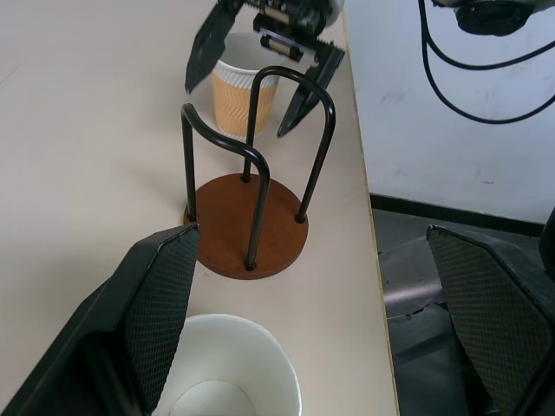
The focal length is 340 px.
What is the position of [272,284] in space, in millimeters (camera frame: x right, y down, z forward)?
(-4, 58, 267)

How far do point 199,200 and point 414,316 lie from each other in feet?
1.17

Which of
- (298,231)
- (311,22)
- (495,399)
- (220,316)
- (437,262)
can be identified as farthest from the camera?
(298,231)

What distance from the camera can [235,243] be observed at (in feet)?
0.90

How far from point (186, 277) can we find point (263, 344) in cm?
8.3

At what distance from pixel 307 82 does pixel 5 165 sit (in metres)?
0.27

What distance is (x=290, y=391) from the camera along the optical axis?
0.14 meters

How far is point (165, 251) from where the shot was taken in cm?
7.7

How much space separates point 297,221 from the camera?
0.29m

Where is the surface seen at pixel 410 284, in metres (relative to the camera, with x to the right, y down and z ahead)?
(0.173, 0.097, 0.443)

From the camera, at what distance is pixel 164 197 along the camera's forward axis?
0.30 metres

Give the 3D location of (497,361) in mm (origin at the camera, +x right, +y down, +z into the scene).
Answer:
(47, 32, 72)

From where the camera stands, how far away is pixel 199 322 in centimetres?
15.8

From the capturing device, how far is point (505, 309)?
69 mm

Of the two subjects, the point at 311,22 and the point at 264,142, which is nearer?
the point at 311,22

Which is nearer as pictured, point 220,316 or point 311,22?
point 220,316

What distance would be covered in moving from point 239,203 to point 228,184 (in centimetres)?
2.4

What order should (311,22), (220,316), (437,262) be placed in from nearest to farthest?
(437,262), (220,316), (311,22)

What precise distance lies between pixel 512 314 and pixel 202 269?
22.6cm

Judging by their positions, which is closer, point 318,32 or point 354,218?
point 318,32

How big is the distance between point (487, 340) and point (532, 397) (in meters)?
0.01

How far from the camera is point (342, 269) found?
0.937ft

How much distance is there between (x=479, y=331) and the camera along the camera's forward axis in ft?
0.26
